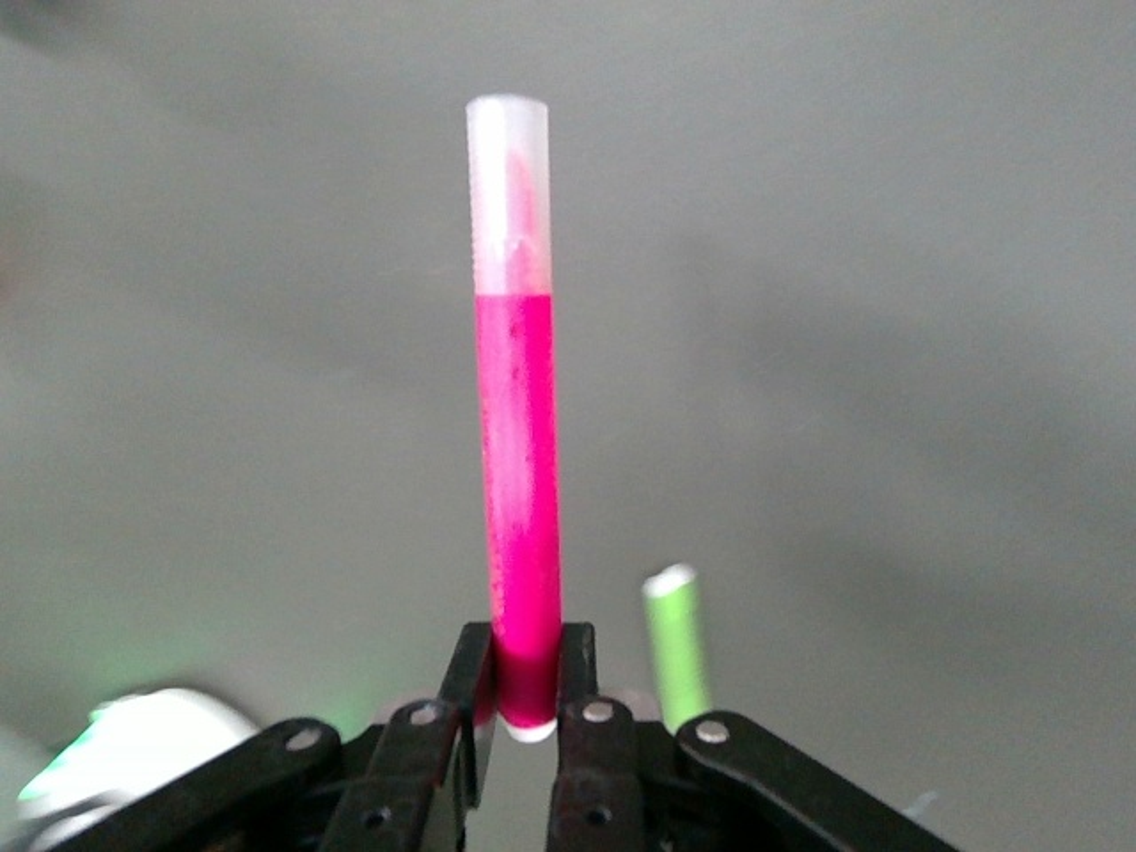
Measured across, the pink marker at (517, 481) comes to 0.6 inches.
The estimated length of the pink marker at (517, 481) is 5.1 inches.
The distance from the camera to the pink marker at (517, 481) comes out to 5.4 inches.
